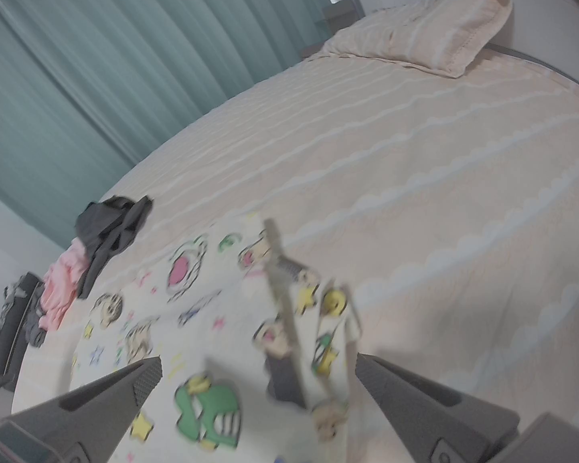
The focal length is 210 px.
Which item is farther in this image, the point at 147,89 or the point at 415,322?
the point at 147,89

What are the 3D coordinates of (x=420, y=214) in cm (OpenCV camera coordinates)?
(10.8, -1.6, 16.3)

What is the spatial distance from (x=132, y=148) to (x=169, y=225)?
1453 mm

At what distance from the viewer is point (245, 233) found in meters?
0.181

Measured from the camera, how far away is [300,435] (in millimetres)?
72

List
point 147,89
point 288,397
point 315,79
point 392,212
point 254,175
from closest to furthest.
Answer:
point 288,397 → point 392,212 → point 254,175 → point 315,79 → point 147,89

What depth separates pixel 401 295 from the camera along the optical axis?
12.9 centimetres

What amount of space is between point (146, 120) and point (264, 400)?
167.1cm

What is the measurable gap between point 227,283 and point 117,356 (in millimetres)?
118

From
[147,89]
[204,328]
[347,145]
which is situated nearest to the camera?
[204,328]

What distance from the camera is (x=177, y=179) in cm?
44.0

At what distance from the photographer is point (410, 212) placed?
167mm

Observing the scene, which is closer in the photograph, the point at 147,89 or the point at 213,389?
the point at 213,389

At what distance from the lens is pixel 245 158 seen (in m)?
0.351

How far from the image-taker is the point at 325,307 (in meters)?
0.125

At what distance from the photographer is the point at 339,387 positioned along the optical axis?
9.7 cm

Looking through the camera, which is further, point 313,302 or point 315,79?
point 315,79

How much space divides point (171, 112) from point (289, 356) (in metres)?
1.596

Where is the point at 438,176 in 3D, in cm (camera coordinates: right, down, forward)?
(14.1, -5.4, 17.9)

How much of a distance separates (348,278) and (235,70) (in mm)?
1494

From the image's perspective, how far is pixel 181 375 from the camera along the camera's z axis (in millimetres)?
95

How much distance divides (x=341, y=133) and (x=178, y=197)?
310mm

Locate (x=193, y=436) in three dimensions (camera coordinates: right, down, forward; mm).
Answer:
(-47, 109, 71)
